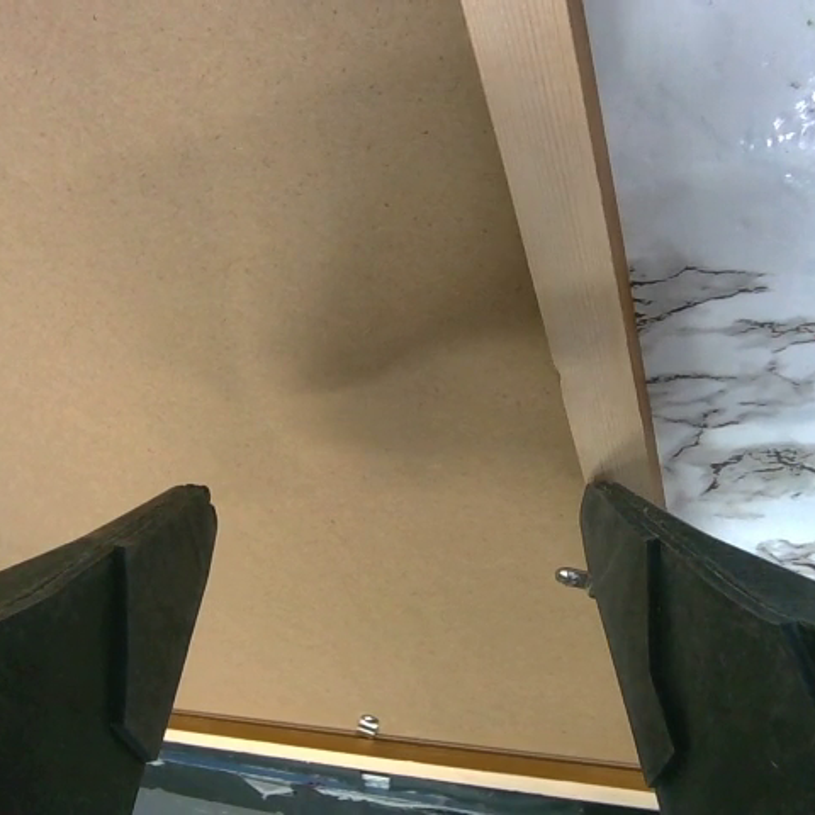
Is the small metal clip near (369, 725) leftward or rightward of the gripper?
Left, as far as I can tell.
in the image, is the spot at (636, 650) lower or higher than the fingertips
The spot at (636, 650) is lower in the image.
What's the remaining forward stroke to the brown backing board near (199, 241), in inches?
The brown backing board near (199, 241) is 2.2 inches ahead.
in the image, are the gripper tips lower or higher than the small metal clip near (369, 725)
In the image, the gripper tips appear higher than the small metal clip near (369, 725).
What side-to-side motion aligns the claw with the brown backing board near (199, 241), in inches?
1.9 inches left.
